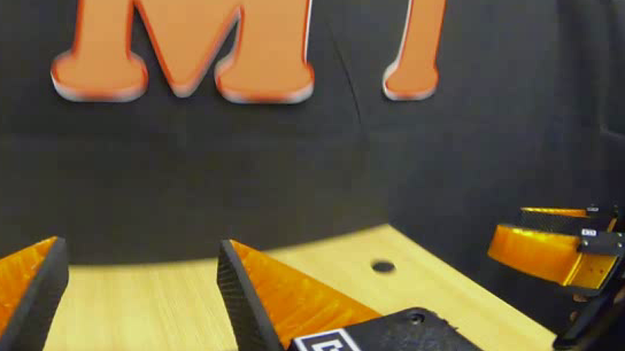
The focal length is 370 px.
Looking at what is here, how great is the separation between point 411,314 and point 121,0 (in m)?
0.447

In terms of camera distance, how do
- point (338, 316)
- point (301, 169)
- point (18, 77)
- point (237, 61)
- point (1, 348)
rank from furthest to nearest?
1. point (301, 169)
2. point (237, 61)
3. point (18, 77)
4. point (338, 316)
5. point (1, 348)

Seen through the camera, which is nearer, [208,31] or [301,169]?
[208,31]

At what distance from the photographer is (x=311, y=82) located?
0.566 meters

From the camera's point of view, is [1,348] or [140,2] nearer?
[1,348]

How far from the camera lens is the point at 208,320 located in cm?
56.4

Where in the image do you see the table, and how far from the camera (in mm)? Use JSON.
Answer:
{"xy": [149, 311], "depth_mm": 542}

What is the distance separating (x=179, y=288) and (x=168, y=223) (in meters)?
0.148

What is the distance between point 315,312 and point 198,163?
1.579 ft

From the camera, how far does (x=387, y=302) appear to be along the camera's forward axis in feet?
2.235

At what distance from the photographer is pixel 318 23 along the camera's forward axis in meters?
0.520

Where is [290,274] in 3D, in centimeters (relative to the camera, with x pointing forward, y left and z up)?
(12.7, 0.5, -3.9)

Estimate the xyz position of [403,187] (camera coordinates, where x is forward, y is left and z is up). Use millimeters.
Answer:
(924, -236, -43)

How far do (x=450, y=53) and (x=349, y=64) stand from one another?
0.300 meters

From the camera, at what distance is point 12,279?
3.33 inches

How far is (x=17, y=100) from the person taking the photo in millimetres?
348

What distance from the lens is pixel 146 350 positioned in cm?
46.0

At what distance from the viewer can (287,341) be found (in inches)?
3.57
